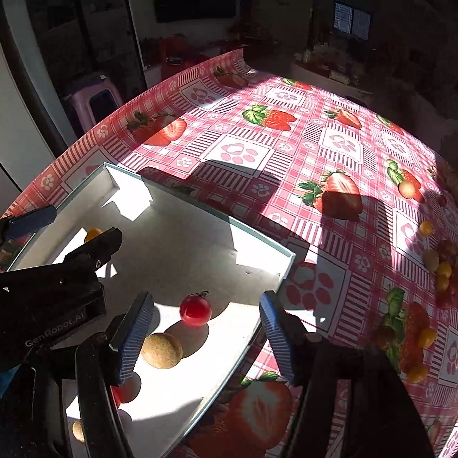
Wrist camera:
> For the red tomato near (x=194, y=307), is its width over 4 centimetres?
No
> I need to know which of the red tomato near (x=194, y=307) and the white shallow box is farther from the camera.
The white shallow box
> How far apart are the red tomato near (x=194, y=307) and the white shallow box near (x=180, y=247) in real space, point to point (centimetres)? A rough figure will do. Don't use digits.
Six centimetres
